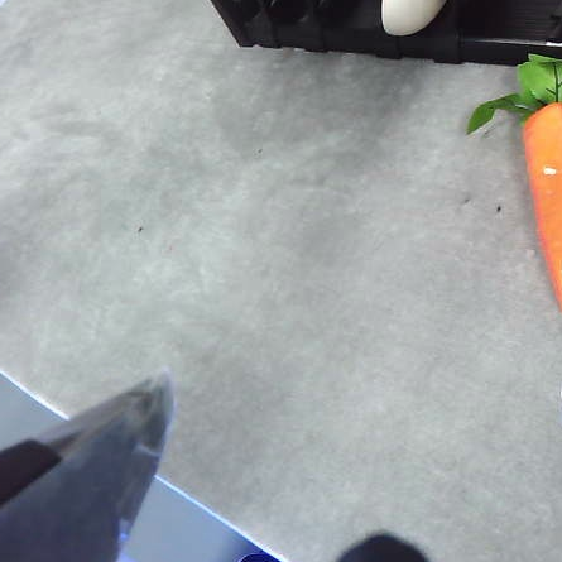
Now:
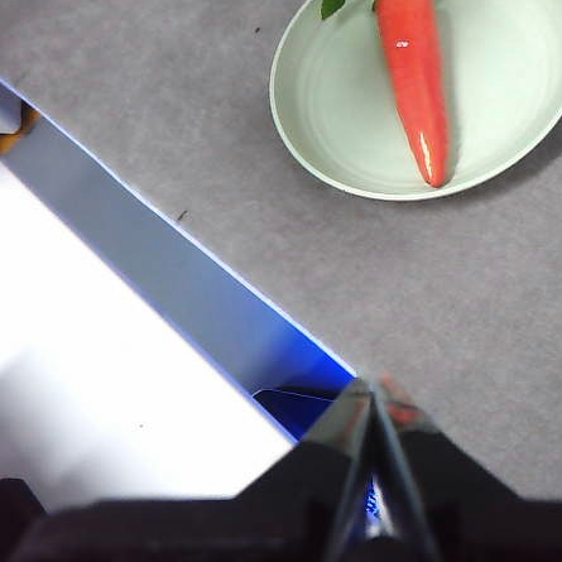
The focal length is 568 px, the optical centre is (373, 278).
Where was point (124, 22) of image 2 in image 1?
[27, 245]
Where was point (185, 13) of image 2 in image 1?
[78, 227]
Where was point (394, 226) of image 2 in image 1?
[274, 384]
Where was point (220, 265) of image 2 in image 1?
hidden
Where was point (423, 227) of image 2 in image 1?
[300, 380]
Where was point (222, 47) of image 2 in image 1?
[112, 251]
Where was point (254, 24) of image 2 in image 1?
[138, 226]
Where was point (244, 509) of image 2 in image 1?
on the gripper
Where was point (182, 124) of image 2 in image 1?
[81, 328]
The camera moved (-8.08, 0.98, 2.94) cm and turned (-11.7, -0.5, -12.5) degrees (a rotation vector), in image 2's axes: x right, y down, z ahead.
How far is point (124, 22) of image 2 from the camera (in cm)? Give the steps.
Same point in image 1: (27, 245)
Lens distortion: small
With the camera's turn undone = (27, 245) rotated by (11.7, 0.5, 12.5) degrees = (46, 49)
Parallax in x = 46 - 124 = -78 px
Pixels from centre = 46 - 373 = -327 px
Depth = (focal length * move right - pixels from centre * move ahead) / parallax = (568 * (-8.08) - (-327) * 2.94) / (-78) = (-4589.44 - (-961.38)) / (-78) = -3628.06 / (-78) = 46.5 cm
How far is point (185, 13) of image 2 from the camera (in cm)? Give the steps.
Same point in image 1: (78, 227)
Lens distortion: small
With the camera's turn undone = (78, 227) rotated by (11.7, 0.5, 12.5) degrees = (101, 41)
Parallax in x = 101 - 185 = -84 px
Pixels from centre = 101 - 373 = -272 px
Depth = (focal length * move right - pixels from centre * move ahead) / parallax = (568 * (-8.08) - (-272) * 2.94) / (-84) = (-4589.44 - (-799.68)) / (-84) = -3789.76 / (-84) = 45.1 cm
